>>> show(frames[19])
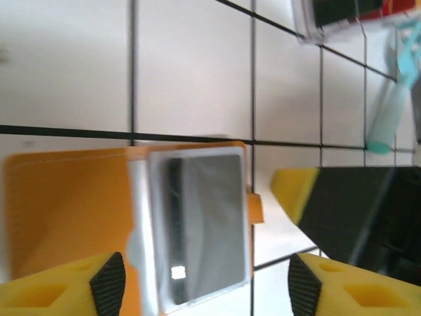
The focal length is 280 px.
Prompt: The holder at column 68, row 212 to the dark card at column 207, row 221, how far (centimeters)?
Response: roughly 8.4 centimeters

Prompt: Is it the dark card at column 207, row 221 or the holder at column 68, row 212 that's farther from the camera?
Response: the dark card

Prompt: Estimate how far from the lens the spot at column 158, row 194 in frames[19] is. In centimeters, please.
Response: roughly 15.7 centimeters

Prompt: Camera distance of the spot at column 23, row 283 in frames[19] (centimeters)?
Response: roughly 6.8 centimeters

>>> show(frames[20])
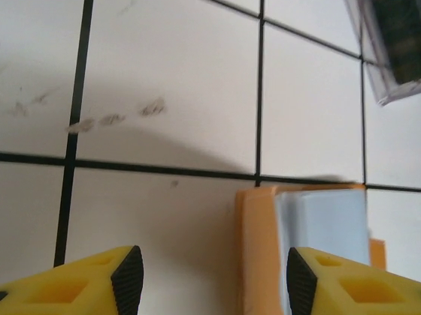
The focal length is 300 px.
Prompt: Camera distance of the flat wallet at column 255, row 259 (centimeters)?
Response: roughly 15.6 centimeters

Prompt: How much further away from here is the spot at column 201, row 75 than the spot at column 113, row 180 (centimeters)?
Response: roughly 2.6 centimeters

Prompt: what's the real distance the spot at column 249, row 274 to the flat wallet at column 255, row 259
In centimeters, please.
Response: roughly 0.9 centimeters

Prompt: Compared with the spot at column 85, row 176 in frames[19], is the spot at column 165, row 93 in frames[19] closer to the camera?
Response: nope

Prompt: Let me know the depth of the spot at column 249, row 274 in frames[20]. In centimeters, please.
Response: roughly 15.8 centimeters

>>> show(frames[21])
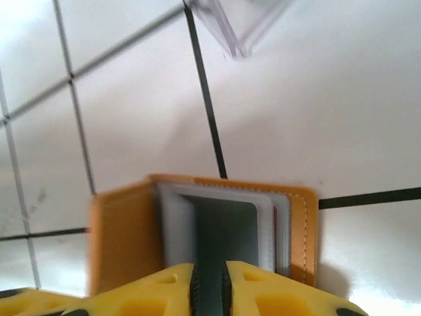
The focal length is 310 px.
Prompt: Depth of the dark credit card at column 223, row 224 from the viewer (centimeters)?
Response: roughly 13.6 centimeters

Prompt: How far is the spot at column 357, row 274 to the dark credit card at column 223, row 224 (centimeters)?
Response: roughly 5.6 centimeters

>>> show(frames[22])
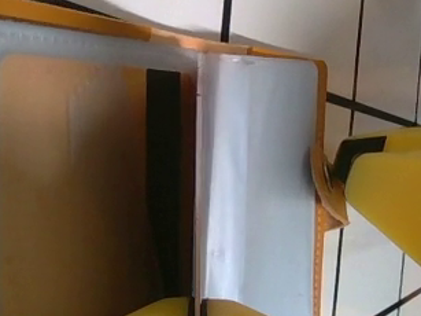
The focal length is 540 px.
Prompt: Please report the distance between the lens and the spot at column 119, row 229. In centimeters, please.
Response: roughly 10.3 centimeters

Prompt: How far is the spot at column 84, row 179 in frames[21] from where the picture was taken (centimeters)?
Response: roughly 19.9 centimeters

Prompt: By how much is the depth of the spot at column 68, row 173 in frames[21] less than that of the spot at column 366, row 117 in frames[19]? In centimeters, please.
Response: 14.3 centimeters

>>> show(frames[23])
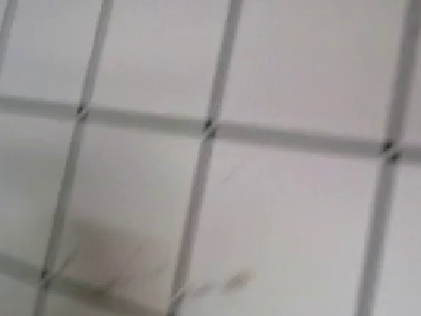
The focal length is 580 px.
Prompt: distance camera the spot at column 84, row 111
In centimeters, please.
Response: roughly 36.5 centimeters

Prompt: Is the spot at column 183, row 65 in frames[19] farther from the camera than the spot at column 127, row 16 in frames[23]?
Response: nope

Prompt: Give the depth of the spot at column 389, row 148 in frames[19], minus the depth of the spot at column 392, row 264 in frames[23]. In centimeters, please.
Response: 10.5 centimeters

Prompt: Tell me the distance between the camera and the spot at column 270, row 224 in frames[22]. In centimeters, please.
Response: roughly 15.9 centimeters

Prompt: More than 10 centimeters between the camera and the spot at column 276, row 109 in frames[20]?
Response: yep

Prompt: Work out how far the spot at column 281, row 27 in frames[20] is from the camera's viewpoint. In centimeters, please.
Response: roughly 19.3 centimeters

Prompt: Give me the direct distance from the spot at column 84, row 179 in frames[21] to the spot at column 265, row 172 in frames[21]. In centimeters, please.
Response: roughly 12.7 centimeters

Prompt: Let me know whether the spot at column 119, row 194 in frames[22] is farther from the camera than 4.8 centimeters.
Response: yep

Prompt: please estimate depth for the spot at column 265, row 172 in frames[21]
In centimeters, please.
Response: roughly 12.9 centimeters

